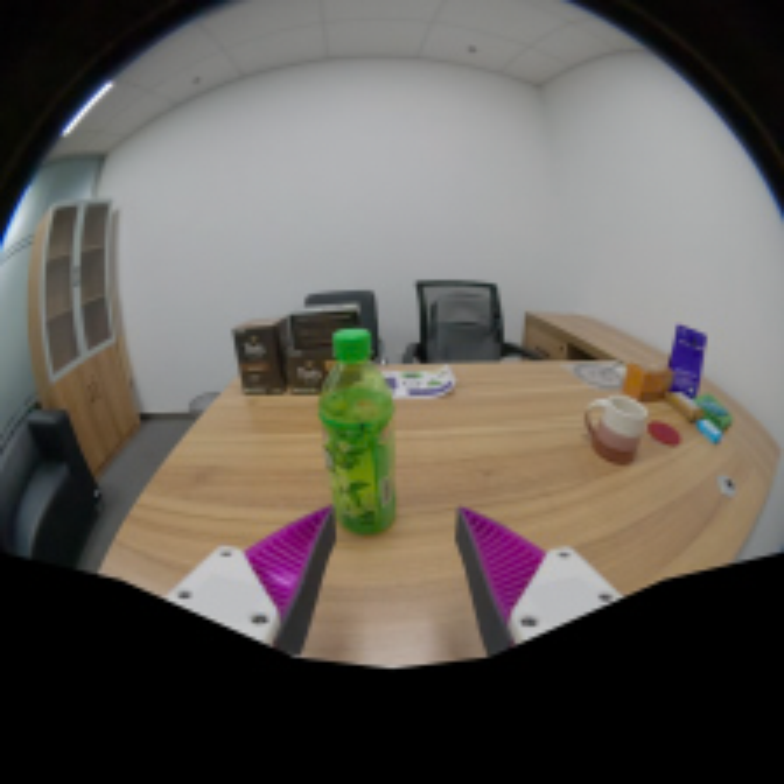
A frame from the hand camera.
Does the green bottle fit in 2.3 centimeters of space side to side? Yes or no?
No.
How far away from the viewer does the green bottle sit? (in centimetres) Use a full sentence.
The depth at the green bottle is 23.9 centimeters.
